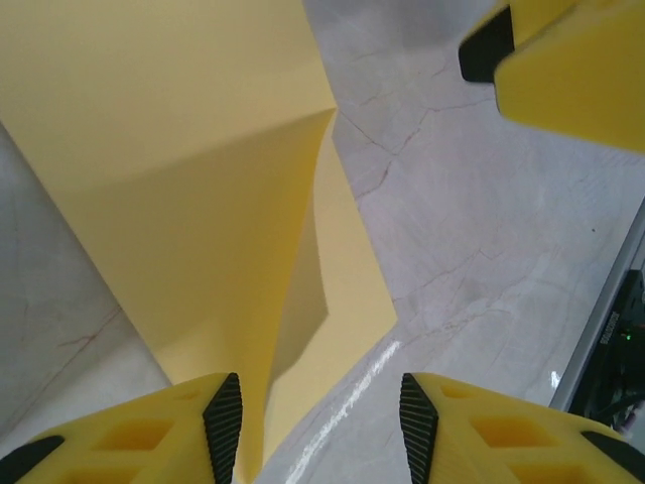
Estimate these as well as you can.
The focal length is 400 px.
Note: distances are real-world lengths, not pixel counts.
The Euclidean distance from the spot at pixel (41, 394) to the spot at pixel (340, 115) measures 5.1 inches.
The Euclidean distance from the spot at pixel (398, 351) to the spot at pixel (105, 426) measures 5.5 inches.
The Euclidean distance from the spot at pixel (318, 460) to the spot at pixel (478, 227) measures 5.8 inches.
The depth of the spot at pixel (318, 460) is 6.1 inches.
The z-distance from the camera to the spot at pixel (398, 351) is 7.2 inches.
